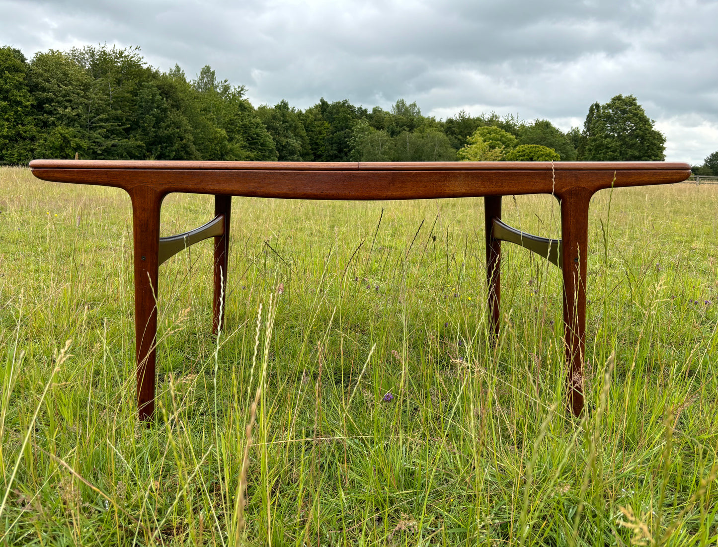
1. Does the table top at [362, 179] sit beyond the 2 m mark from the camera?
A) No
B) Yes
A
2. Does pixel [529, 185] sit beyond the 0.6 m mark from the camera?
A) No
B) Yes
B
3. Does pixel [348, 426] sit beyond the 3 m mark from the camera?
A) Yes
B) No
B
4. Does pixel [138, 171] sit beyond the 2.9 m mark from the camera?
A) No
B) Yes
A
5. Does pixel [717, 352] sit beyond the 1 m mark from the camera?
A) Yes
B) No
A
